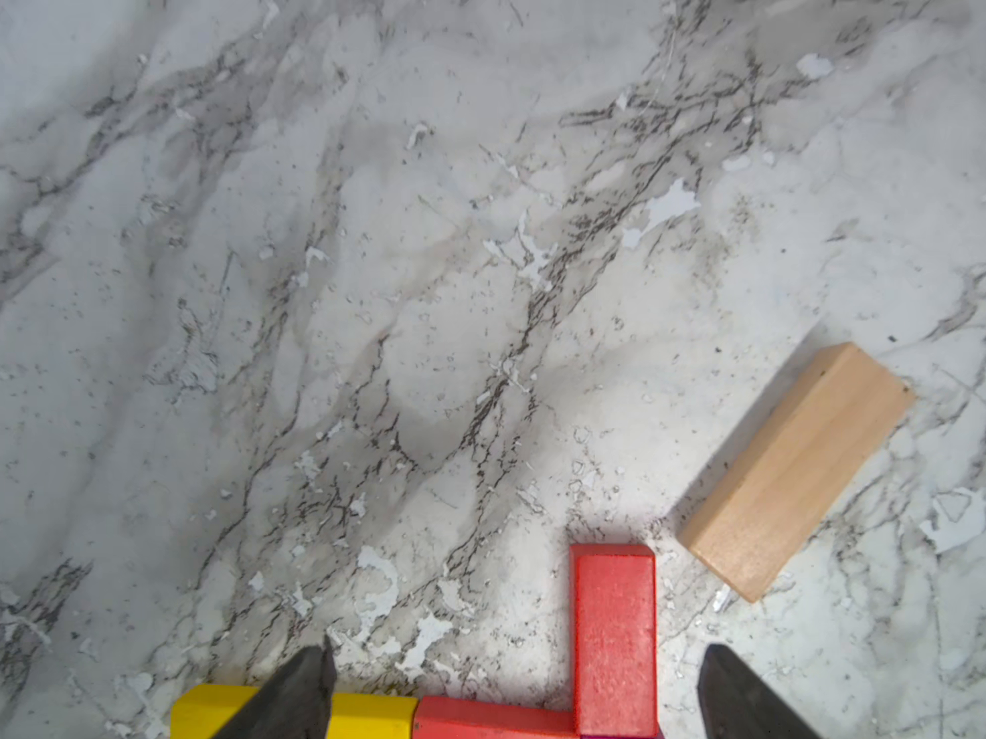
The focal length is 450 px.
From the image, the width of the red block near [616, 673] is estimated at 1in.
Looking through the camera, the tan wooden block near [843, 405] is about 6in away.
